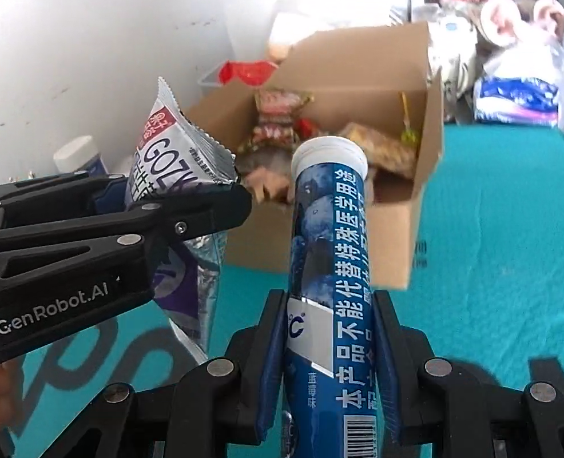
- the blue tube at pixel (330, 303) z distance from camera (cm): 10.1
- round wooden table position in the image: not in the image
